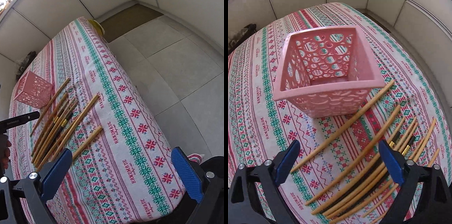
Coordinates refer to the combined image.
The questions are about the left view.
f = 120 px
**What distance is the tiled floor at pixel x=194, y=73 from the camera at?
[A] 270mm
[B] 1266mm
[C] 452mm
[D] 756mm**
[C]

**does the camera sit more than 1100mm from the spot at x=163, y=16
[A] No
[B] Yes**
[A]

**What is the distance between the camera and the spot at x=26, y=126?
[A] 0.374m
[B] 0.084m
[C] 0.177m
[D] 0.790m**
[A]

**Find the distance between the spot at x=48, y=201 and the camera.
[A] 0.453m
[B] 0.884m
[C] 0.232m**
[C]

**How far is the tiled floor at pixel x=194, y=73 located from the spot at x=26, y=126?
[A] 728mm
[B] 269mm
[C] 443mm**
[A]

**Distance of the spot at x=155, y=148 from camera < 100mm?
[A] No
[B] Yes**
[A]

